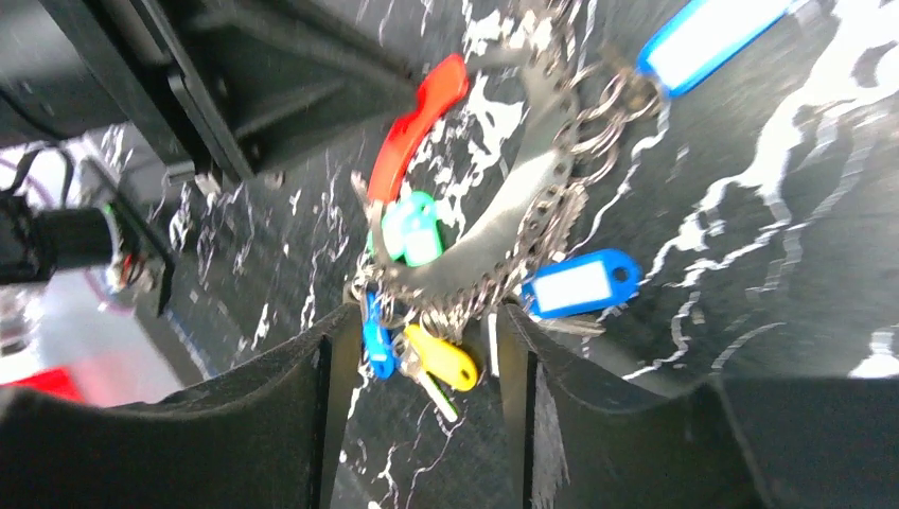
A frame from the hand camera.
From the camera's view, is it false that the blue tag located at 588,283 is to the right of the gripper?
no
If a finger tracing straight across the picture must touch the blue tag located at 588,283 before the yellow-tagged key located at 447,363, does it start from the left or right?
right
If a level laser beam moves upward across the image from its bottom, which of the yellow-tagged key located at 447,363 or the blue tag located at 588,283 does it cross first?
the yellow-tagged key
